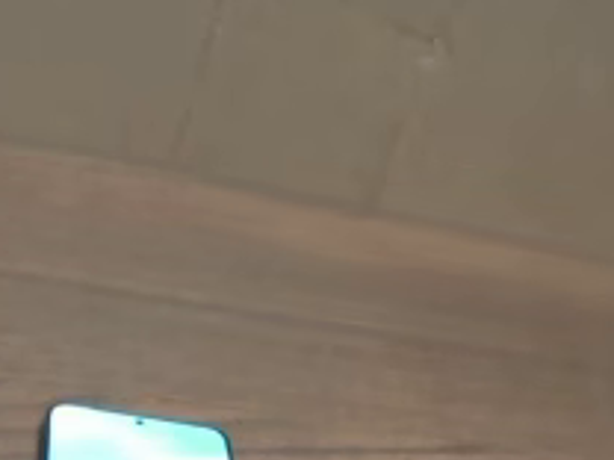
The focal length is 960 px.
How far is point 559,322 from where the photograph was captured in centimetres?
63.1

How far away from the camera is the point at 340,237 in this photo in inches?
25.01

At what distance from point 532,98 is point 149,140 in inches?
10.41

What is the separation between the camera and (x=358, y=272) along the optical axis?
598 mm

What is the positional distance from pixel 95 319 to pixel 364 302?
17.4 cm

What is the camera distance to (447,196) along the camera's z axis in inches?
27.67

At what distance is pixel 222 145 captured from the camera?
2.105ft

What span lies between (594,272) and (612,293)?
0.097 feet

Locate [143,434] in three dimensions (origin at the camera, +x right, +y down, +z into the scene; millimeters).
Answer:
(-65, 81, 371)

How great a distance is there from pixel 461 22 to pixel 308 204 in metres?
0.15

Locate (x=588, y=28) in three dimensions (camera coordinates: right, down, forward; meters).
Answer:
(0.184, -0.133, 0.674)

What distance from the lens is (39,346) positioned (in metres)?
0.41

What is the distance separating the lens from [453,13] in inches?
25.40

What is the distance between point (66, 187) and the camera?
1.856ft

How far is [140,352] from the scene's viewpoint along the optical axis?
43.9cm

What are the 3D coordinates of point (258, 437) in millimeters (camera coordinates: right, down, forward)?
(-22, 91, 412)

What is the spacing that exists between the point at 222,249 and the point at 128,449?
0.709 ft

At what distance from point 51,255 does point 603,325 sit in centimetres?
36.7
